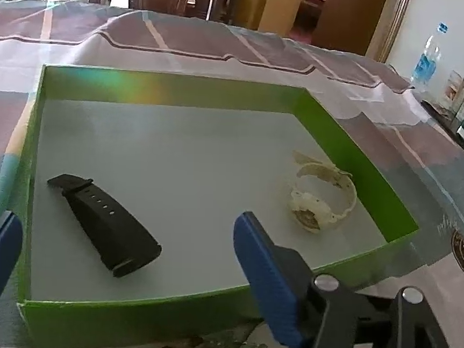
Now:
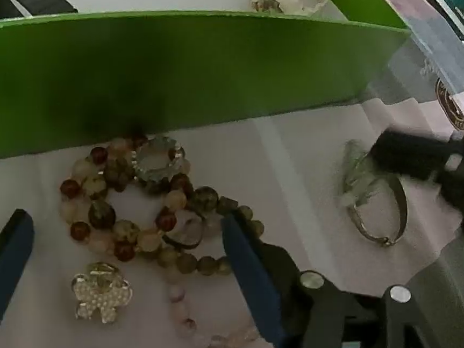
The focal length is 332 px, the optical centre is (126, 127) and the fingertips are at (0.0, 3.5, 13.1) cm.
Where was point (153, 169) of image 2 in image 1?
out of view
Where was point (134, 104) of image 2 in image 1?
[191, 321]
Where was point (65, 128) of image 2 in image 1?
[141, 333]
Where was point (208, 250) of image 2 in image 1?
out of view
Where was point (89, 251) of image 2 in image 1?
out of view
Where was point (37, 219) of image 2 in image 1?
out of view
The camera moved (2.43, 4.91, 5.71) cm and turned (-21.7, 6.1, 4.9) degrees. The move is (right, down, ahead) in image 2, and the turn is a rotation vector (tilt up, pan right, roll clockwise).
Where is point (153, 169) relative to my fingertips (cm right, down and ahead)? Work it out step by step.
Match in image 1: out of view, so can't triangulate
Depth ≈ 13.8 cm
Right of the camera = (x - centre x) × depth / focal length = (153 - 126) × 13.8 / 332 = 1.1 cm
Down from the camera = (y - centre y) × depth / focal length = (169 - 127) × 13.8 / 332 = 1.7 cm
Offset = (right, down, depth) - fingertips = (1.1, 1.7, 13.8) - (0.0, 3.5, 13.1) = (1.1, -1.8, 0.7) cm
Is that point where the fingertips would close? maybe
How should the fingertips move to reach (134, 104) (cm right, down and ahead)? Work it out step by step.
Match in image 1: (191, 321)
Lens distortion: too large to triangulate
Depth ≈ 13.1 cm
Right of the camera = (x - centre x) × depth / focal length = (134 - 126) × 13.1 / 332 = 0.3 cm
Down from the camera = (y - centre y) × depth / focal length = (104 - 127) × 13.1 / 332 = -0.9 cm
Offset = (right, down, depth) - fingertips = (0.3, -0.9, 13.1) - (0.0, 3.5, 13.1) = (0.3, -4.4, 0.0) cm
Is that point where the fingertips would close? no
